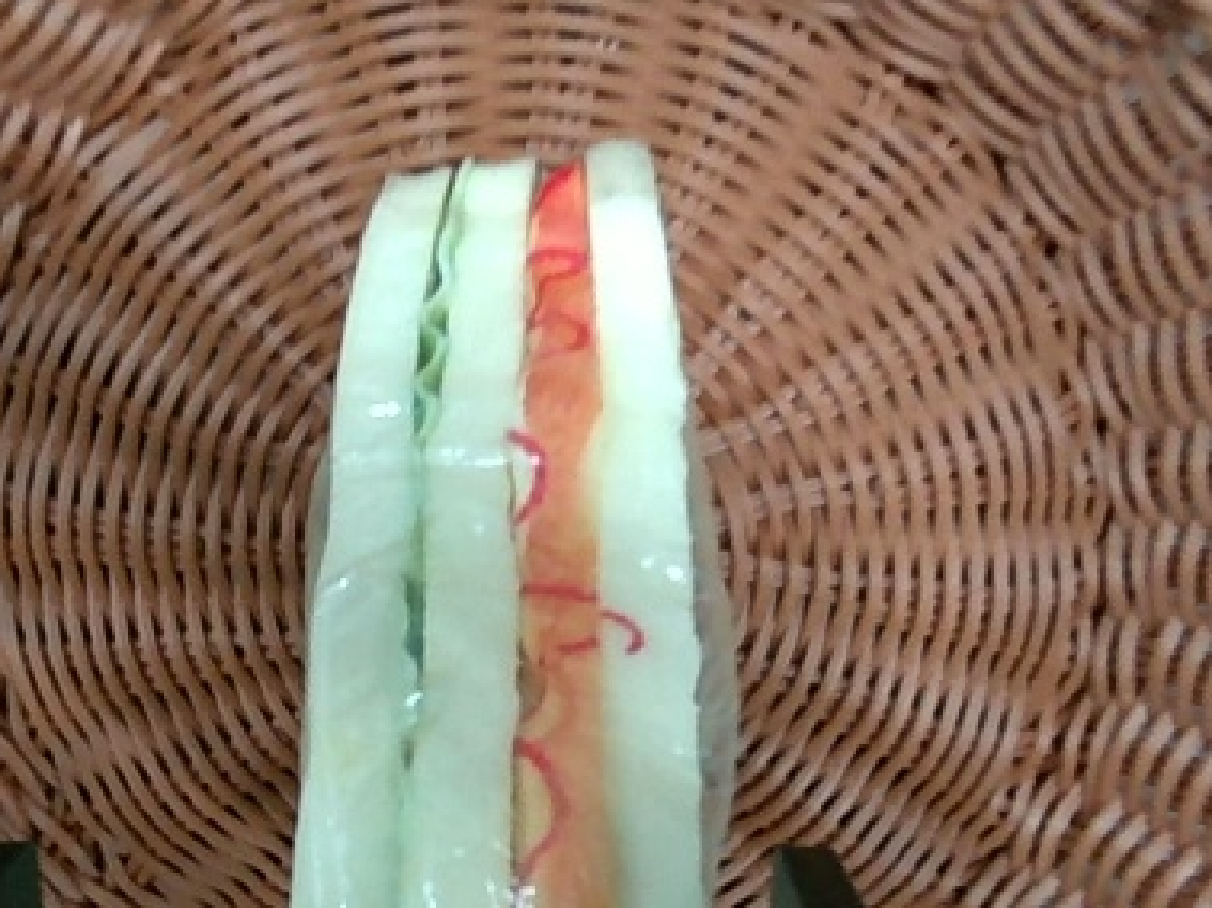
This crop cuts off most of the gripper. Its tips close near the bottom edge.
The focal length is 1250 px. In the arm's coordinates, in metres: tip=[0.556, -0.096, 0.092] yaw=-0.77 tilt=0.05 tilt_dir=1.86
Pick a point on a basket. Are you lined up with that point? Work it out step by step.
Basket: at (1075, 486)
Going straight down, the gripper lands at: (416, 864)
Offset right in the picture ≈ 0.115 m
Offset up in the picture ≈ 0.038 m
Picture right, in the arm's axes = (cos(yaw), sin(yaw)) = (cos(-0.77), sin(-0.77)) = (0.718, -0.696)
Picture up, in the arm's axes = (-sin(yaw), cos(yaw)) = (0.696, 0.718)
Move = offset right * picture right + offset up * picture up = 0.115 * (0.718, -0.696) + 0.038 * (0.696, 0.718) = (0.109, -0.053) m
Goal = tip + move = (0.556, -0.096) + (0.109, -0.053) = (0.665, -0.149) m
Distance to move = sqrt(0.109^2 + (-0.053)^2) = 0.121 m
Lined up (within 0.02 m)? 0.121 >= 0.02, so no
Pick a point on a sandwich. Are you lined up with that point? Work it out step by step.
Sandwich: at (508, 678)
Going straight down, the gripper lands at: (416, 864)
Offset right in the picture ≈ 0.012 m
Offset up in the picture ≈ 0.029 m
Picture right, in the arm's axes = (cos(yaw), sin(yaw)) = (cos(-0.77), sin(-0.77)) = (0.718, -0.696)
Picture up, in the arm's axes = (-sin(yaw), cos(yaw)) = (0.696, 0.718)
Move = offset right * picture right + offset up * picture up = 0.012 * (0.718, -0.696) + 0.029 * (0.696, 0.718) = (0.029, 0.012) m
Goal = tip + move = (0.556, -0.096) + (0.029, 0.012) = (0.585, -0.084) m
Distance to move = sqrt(0.029^2 + 0.012^2) = 0.031 m
Lined up (within 0.02 m)? 0.031 >= 0.02, so no
